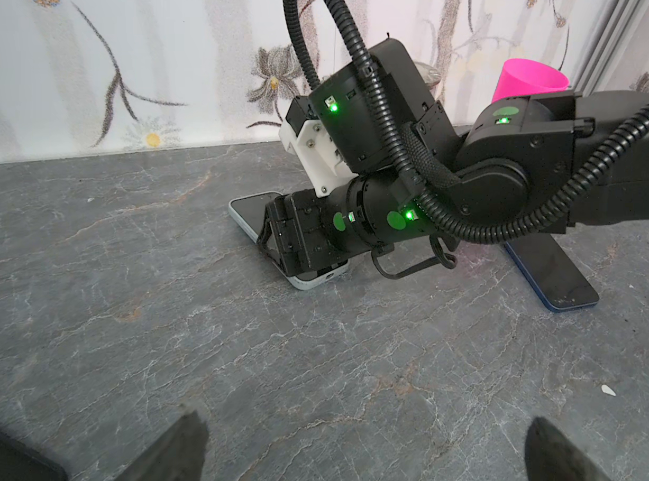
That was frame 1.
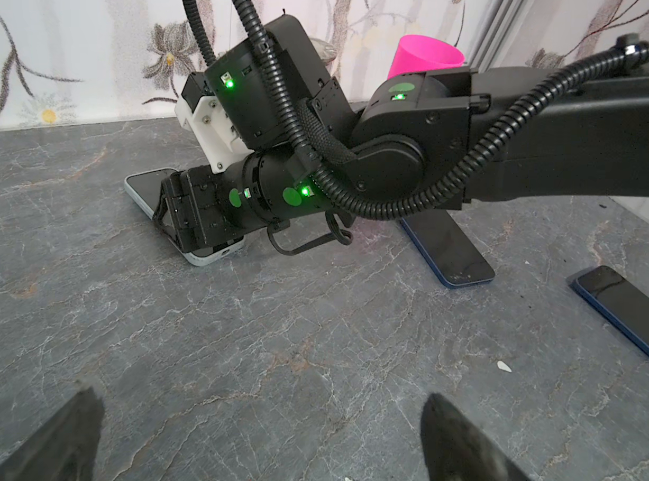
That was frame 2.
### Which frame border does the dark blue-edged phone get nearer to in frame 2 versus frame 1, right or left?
left

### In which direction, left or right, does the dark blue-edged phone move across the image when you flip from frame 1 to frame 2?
left

